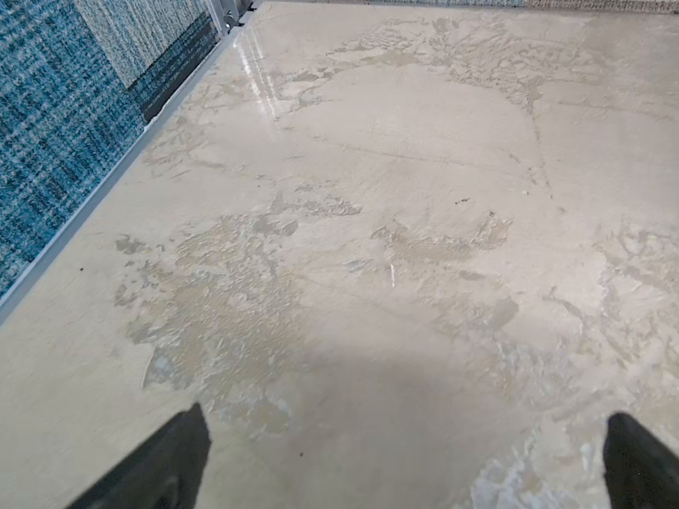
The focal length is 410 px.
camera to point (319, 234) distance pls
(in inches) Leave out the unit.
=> 8.8
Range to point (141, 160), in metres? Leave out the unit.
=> 0.285
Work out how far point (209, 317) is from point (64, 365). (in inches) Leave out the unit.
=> 2.5
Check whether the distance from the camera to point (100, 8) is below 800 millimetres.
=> yep
